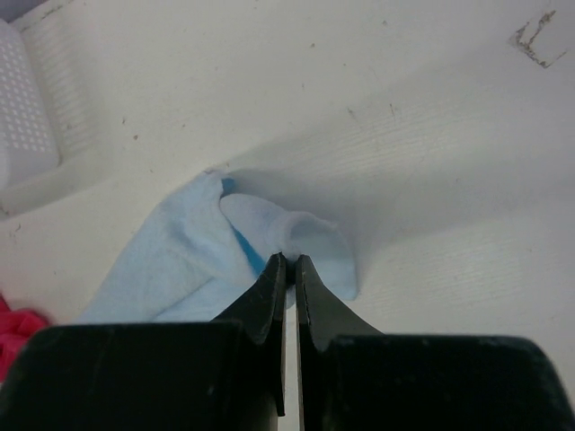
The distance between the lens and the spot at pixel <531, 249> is 14 inches.
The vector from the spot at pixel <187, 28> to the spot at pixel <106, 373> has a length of 18 inches.
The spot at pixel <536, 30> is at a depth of 13 inches.
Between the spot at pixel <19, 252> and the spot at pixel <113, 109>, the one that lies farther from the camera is the spot at pixel <19, 252>.
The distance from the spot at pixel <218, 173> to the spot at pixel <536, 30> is 14 inches.
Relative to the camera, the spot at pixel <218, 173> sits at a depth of 16 inches.
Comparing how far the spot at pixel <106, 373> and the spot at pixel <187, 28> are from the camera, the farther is the spot at pixel <187, 28>.
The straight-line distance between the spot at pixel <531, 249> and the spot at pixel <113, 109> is 20 inches.
